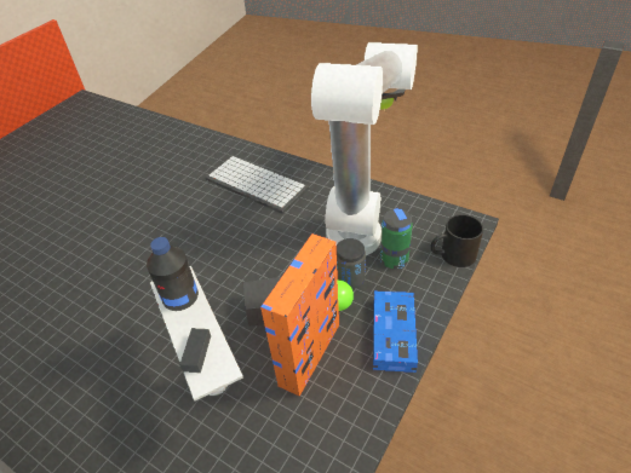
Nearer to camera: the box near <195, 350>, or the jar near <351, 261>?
the box

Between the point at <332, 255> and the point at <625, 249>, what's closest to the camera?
the point at <332, 255>

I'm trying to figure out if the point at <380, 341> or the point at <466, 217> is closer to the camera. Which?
the point at <380, 341>

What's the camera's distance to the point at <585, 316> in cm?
about 217.8 cm

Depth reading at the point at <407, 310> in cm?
about 110.6 cm

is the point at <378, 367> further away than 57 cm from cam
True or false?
true

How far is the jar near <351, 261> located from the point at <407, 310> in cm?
about 16.0 cm

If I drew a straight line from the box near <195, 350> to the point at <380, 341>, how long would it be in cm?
about 40.2 cm

